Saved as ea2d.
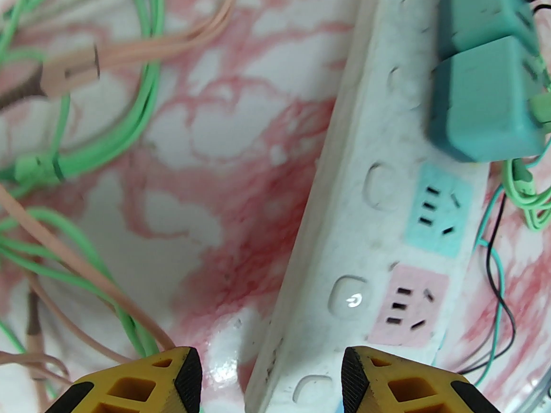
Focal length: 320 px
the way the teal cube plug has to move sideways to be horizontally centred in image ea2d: left.
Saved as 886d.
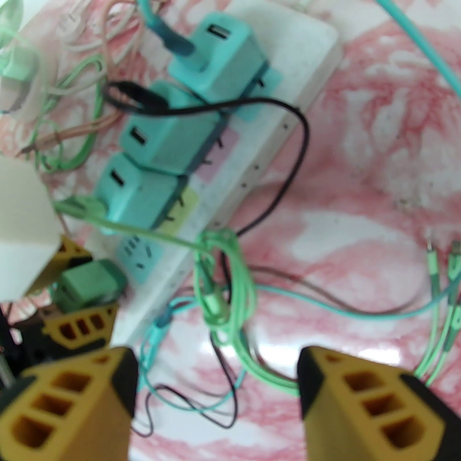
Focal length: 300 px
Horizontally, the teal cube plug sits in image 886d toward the left.
